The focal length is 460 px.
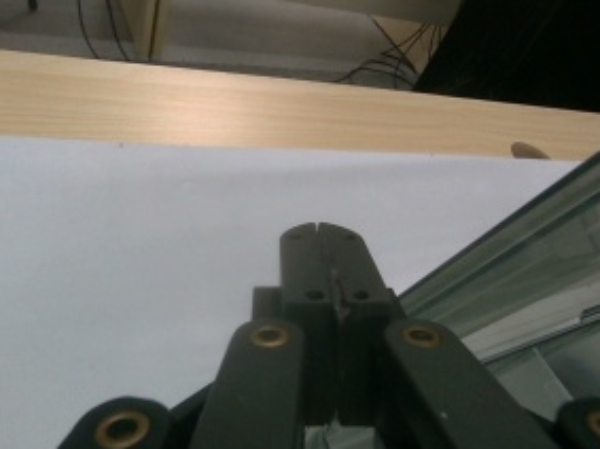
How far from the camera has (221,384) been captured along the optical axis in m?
0.06

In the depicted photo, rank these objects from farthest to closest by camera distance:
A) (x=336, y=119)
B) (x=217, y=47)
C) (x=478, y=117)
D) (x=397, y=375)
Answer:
(x=217, y=47), (x=478, y=117), (x=336, y=119), (x=397, y=375)

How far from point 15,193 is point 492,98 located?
4.689 feet

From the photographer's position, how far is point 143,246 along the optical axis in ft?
0.63

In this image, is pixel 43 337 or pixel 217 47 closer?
pixel 43 337

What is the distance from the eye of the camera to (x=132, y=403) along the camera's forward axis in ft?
0.19

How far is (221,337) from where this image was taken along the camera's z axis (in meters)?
0.18

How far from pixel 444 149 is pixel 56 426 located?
33.1cm

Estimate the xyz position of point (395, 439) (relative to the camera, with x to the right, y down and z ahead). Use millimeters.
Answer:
(14, 33, 70)

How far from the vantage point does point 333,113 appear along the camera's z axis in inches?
13.91

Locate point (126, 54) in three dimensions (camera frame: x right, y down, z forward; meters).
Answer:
(-0.539, -0.528, 1.404)

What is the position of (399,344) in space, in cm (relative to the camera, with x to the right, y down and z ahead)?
(1.5, 1.8, 7.0)

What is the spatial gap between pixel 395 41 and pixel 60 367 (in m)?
2.07

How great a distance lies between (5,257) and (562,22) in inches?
55.68

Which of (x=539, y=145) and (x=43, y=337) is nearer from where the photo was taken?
(x=43, y=337)

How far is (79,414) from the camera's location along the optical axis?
142 mm

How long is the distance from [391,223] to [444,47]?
3.954ft

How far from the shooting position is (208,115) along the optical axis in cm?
29.9

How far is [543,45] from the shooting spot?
1.27 metres

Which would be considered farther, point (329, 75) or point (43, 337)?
point (329, 75)

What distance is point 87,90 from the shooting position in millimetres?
274

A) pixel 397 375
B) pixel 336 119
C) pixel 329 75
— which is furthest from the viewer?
pixel 329 75

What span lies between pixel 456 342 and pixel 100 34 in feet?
5.30
